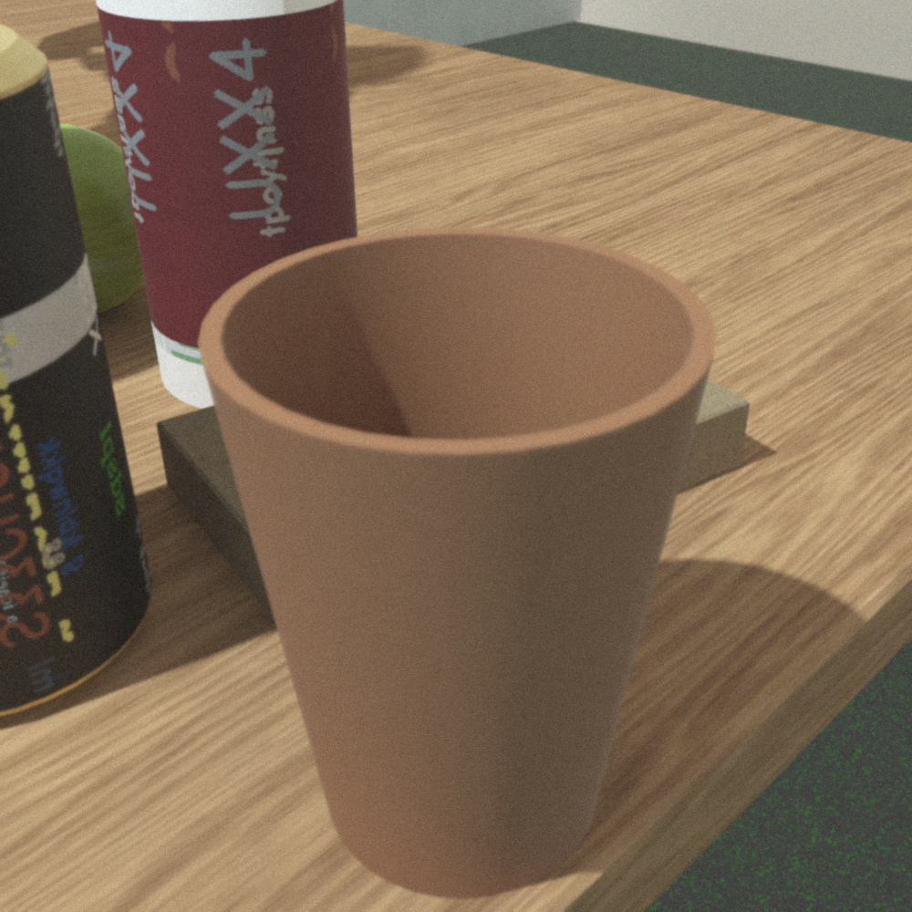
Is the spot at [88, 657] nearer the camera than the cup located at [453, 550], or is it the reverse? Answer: The cup located at [453, 550]
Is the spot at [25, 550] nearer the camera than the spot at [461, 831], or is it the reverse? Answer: The spot at [461, 831]
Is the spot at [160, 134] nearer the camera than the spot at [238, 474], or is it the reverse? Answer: The spot at [238, 474]
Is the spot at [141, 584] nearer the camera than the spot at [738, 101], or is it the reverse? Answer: The spot at [141, 584]
